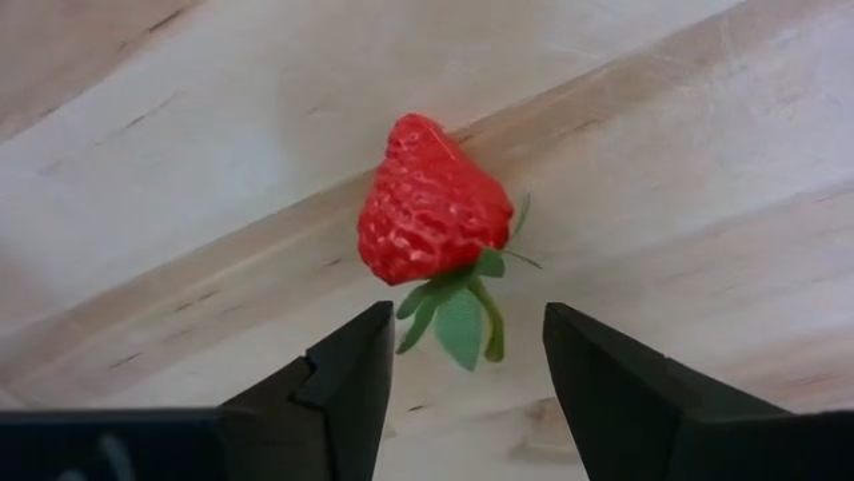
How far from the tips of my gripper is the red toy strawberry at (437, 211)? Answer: 1.3 in.
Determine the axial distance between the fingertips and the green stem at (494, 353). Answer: 0.5 in.
